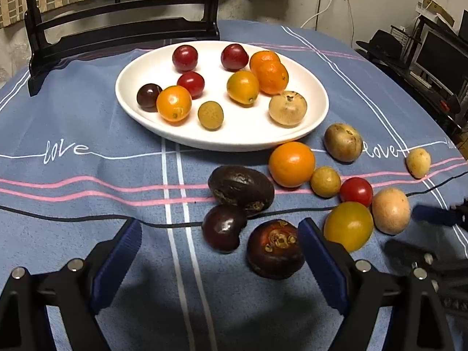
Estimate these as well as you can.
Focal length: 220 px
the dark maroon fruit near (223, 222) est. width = 1.0 inches.
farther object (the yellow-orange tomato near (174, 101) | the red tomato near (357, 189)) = The yellow-orange tomato.
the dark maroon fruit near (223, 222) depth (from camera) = 5.5 inches.
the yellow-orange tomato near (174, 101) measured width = 1.4 inches.
